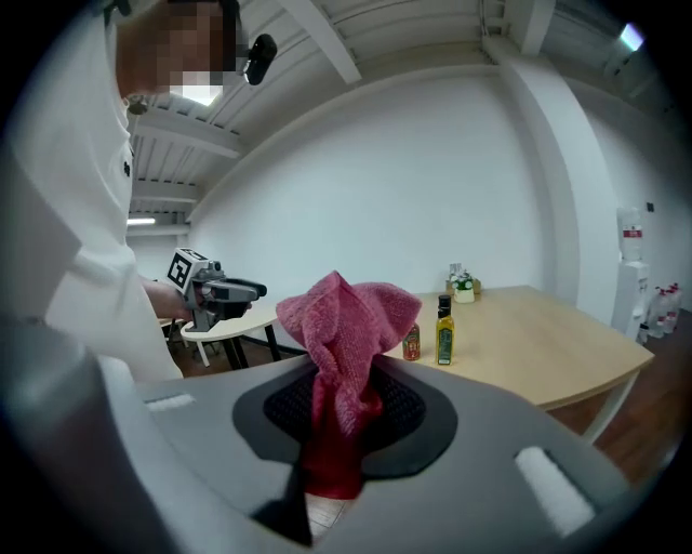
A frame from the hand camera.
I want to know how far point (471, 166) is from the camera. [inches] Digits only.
34.0
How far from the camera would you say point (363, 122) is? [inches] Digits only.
44.1
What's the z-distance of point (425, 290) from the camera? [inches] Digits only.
45.5
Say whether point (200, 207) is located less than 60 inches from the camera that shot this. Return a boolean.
False
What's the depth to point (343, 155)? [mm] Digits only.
1249
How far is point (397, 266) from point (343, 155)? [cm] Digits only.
107.4
